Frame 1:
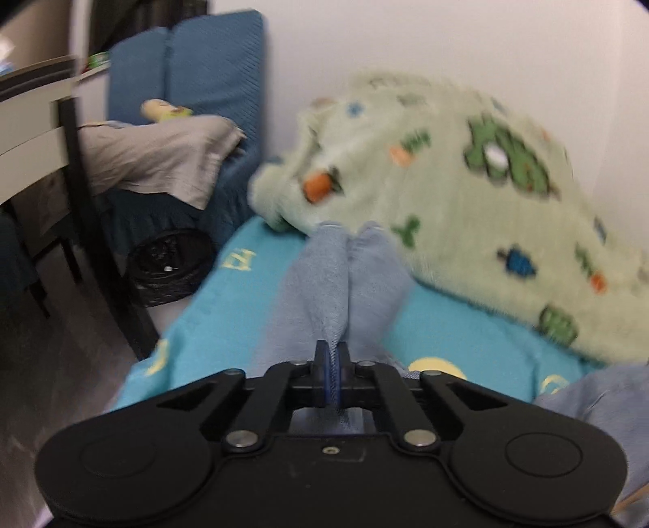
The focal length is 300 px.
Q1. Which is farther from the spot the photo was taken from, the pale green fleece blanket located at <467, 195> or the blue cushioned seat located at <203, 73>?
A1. The blue cushioned seat

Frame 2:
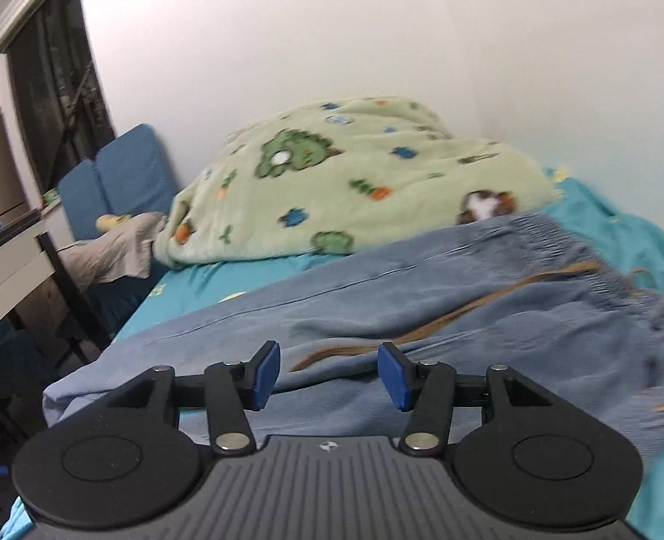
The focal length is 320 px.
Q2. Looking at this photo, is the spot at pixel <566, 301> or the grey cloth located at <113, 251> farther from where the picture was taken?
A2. The grey cloth located at <113, 251>

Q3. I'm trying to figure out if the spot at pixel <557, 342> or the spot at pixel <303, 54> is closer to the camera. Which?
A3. The spot at pixel <557, 342>

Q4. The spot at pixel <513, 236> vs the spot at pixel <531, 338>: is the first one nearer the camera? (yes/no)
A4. No

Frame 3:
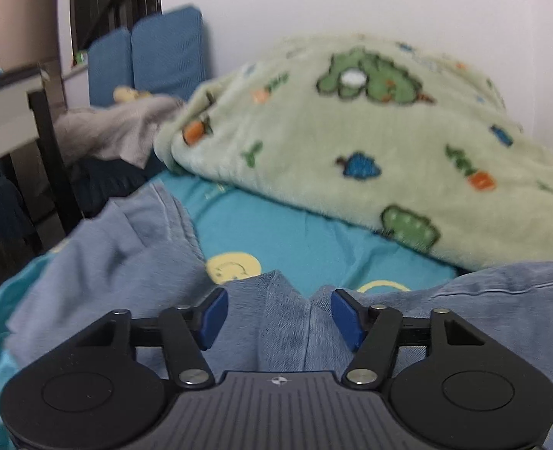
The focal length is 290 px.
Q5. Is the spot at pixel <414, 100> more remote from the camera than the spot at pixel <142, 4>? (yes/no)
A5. No

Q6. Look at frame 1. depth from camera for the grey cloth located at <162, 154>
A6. Roughly 527mm

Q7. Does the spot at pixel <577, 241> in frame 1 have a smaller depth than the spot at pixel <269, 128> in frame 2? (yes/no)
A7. Yes

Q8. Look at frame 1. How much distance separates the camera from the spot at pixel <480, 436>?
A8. Roughly 61mm

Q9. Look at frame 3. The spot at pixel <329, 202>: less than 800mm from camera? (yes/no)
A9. Yes

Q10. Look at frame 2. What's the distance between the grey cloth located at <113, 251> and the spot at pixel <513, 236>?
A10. Roughly 1041mm

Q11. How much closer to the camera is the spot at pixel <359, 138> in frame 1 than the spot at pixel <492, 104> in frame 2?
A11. 436mm

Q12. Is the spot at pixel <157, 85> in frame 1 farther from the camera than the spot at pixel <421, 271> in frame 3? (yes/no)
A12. Yes

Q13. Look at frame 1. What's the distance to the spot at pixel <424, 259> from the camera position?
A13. Roughly 361mm

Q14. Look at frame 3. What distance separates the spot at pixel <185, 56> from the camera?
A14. Roughly 887mm

